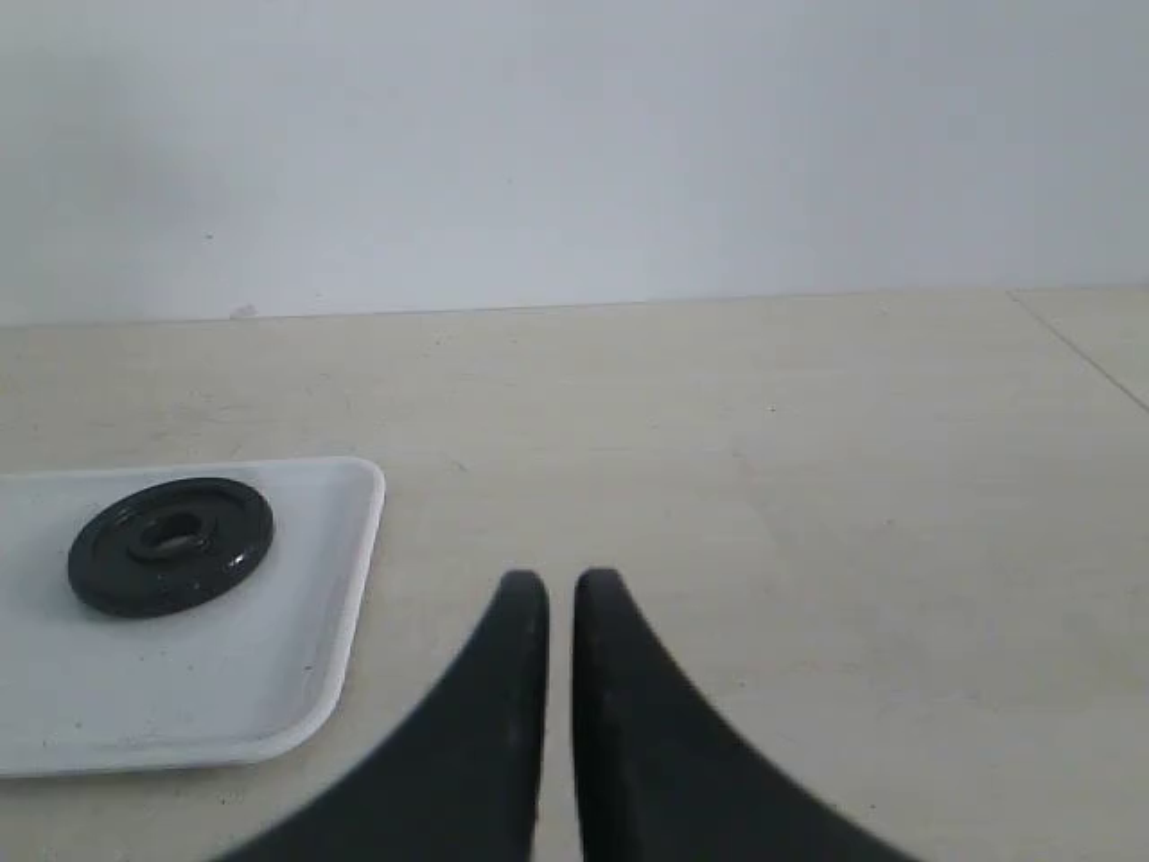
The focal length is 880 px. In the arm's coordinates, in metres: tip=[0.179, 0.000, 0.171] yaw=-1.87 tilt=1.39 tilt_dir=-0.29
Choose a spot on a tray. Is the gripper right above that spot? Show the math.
Tray: pixel (214, 690)
Going straight down, the gripper lands: below the picture
Error right in the picture ≈ -0.150 m
Error up in the picture ≈ 0.164 m
Picture right, in the arm's axes = (cos(yaw), sin(yaw)) = (cos(-1.87), sin(-1.87)) = (-0.295, -0.956)
Picture up, in the arm's axes = (-sin(yaw), cos(yaw)) = (0.956, -0.295)
Move = error right × picture right + error up × picture up = -0.150 × (-0.295, -0.956) + 0.164 × (0.956, -0.295) = (0.201, 0.095) m
Goal = tip + move = (0.179, 0.000) + (0.201, 0.095) = (0.380, 0.095) m
Distance to move = √(0.201² + 0.095²) = 0.222 m
Lined up (within 0.02 m)? 0.222 ≥ 0.02, so no
